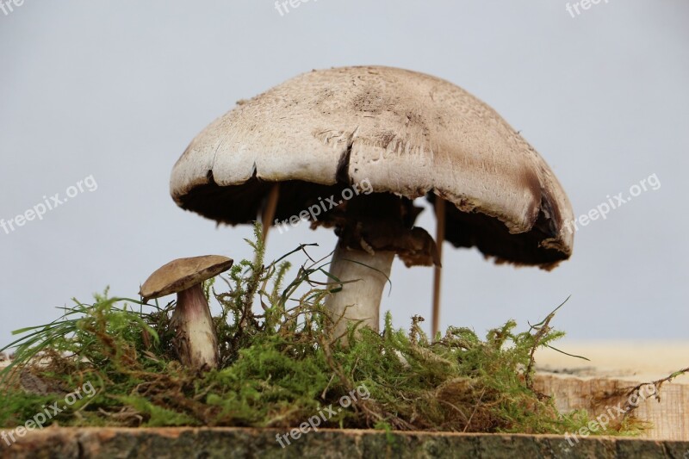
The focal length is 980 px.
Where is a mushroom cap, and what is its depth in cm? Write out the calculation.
Pixel: (384, 156)
Opposite edges: (198, 135), (560, 187)
Apparent size = sqrt((560 - 198)^2 + (187 - 135)^2) = 366 px
Physical size: about 11.7 cm
Distance = focal length * physical size / apparent size = 980 * 11.7 / 366 = 31.3 cm
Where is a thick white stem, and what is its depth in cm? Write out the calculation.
Pixel: (359, 290)
Opposite edges: (343, 334), (367, 252)
Apparent size = sqrt((367 - 343)^2 + (334 - 252)^2) = 85 px
Physical size: about 3.1 cm
Distance = focal length * physical size / apparent size = 980 * 3.1 / 85 = 35.7 cm
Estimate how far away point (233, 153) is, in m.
0.307
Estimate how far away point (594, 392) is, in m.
0.398
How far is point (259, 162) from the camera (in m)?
0.301
